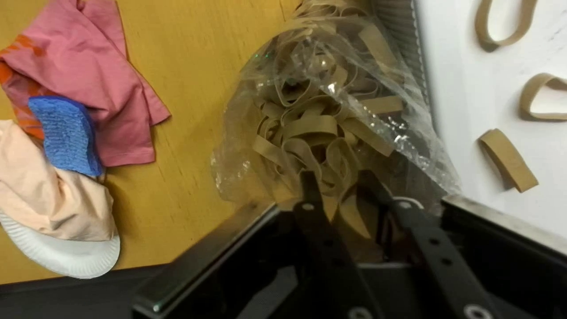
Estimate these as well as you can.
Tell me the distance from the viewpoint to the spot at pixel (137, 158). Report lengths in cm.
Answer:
46.8 cm.
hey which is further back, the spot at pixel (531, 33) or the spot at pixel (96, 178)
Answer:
The spot at pixel (96, 178).
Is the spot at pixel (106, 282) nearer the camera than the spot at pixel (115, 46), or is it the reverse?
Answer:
The spot at pixel (115, 46).
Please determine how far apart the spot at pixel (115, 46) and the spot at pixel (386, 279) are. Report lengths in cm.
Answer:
44.3 cm.
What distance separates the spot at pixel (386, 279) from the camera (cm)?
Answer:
8.8 cm.
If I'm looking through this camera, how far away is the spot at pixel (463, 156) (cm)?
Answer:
25.1 cm.
